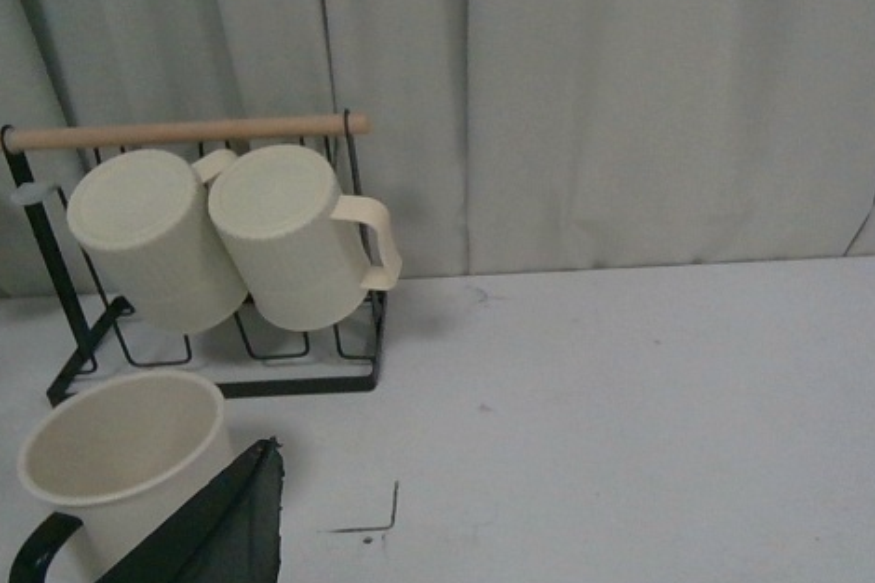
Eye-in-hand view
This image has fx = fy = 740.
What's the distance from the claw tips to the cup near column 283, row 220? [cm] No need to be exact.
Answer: My estimate: 35 cm.
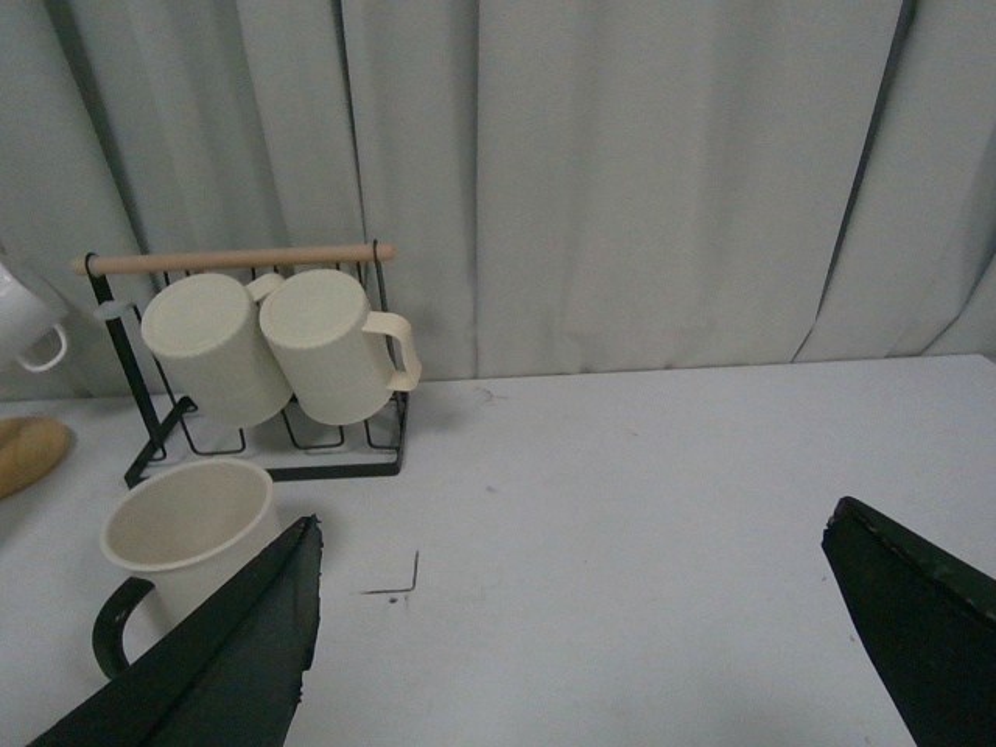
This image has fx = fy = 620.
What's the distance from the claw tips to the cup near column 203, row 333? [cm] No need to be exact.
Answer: My estimate: 38 cm.
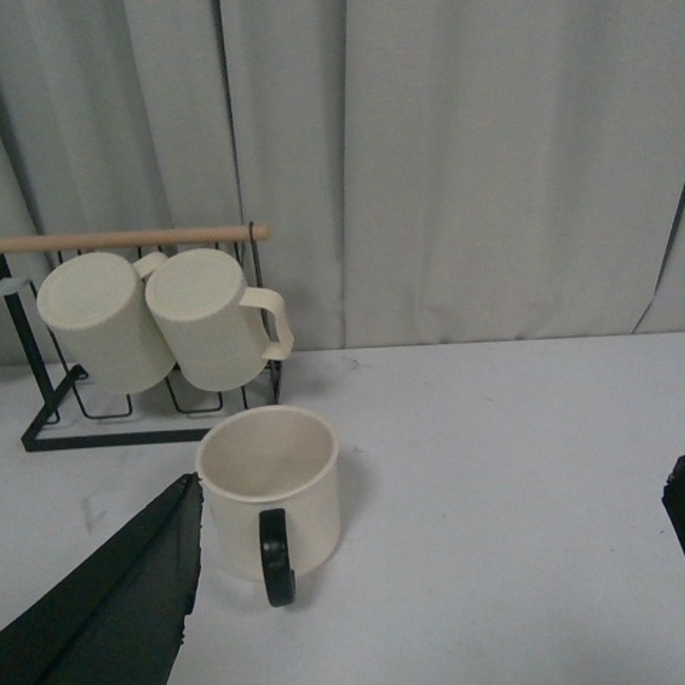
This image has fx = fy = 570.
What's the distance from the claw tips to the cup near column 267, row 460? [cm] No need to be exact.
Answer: My estimate: 36 cm.
